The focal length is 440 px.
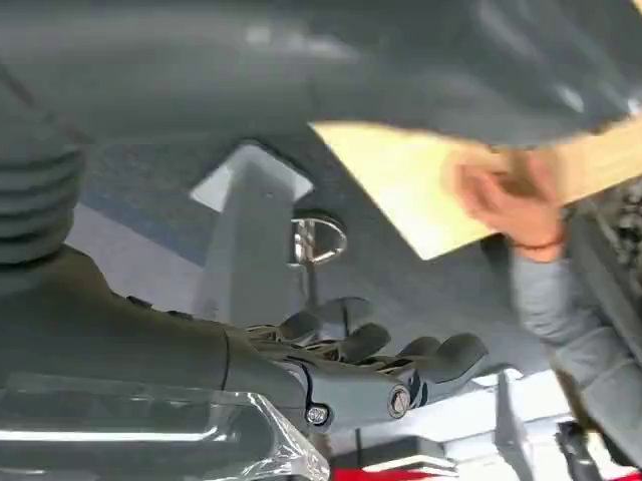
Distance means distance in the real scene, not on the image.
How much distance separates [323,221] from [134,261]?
0.717m

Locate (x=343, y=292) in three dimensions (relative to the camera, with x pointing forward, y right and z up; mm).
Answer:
(1891, 101, -226)

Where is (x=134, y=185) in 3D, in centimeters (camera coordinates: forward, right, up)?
(132.2, -54.5, 16.1)

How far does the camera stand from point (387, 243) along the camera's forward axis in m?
1.623

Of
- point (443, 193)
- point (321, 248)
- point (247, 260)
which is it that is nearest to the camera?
point (443, 193)

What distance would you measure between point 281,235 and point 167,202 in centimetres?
42.0

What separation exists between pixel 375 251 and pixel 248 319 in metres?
0.729

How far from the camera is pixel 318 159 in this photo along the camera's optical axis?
50.07 inches

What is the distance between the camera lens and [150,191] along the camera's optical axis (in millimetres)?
1347

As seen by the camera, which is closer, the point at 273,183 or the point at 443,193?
the point at 443,193

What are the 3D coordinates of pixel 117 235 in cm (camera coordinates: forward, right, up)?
(150.8, -67.7, 1.5)

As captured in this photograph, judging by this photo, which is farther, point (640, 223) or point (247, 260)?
point (247, 260)

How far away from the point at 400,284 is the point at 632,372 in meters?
1.312

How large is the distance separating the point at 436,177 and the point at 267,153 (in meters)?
0.821

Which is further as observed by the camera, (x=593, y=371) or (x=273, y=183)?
(x=273, y=183)

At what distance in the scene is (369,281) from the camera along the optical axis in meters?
1.836

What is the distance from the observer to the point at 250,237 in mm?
1140

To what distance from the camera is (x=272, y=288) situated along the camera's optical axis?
1.136 metres

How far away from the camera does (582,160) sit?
1.514ft

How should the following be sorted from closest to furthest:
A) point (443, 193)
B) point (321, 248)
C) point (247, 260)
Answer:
point (443, 193) → point (247, 260) → point (321, 248)

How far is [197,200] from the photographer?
54.77 inches

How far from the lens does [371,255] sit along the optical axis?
168.1cm

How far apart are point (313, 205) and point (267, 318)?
0.464 metres
